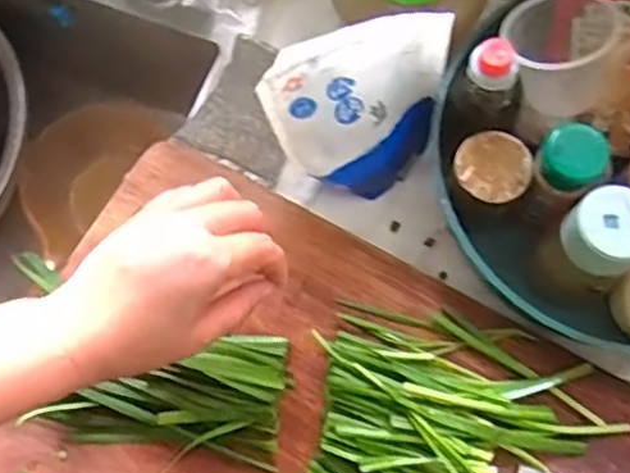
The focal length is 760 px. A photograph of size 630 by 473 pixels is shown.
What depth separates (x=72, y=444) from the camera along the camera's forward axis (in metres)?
0.540

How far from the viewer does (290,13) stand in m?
0.686

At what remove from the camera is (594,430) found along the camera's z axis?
526 mm

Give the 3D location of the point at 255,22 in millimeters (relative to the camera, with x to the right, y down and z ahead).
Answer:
(-55, -196, 695)

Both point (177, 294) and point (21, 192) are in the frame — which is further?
point (21, 192)

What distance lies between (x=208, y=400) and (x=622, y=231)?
29.2cm

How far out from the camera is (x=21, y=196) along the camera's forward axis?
0.773 meters

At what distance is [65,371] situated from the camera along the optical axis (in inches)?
15.24

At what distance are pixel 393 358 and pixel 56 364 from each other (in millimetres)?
237

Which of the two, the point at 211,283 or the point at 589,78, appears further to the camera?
the point at 589,78

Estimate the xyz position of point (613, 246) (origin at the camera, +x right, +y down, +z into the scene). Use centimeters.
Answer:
(18.0, 0.6, 45.3)

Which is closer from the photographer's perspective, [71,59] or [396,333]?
[396,333]

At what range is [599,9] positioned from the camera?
536 mm

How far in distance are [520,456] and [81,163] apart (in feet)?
1.733

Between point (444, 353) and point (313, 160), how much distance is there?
17.0 centimetres

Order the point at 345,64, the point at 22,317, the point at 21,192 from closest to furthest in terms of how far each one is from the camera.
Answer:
the point at 22,317 → the point at 345,64 → the point at 21,192

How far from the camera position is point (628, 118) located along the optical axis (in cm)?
54.0

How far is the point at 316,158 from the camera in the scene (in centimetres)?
56.1

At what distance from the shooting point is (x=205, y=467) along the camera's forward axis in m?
0.532

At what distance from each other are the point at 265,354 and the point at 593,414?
23.4 cm

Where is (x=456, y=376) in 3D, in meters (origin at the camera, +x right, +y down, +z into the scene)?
(0.099, 0.098, 0.529)

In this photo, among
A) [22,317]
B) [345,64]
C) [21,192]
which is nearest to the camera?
[22,317]

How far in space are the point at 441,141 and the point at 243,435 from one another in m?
0.250
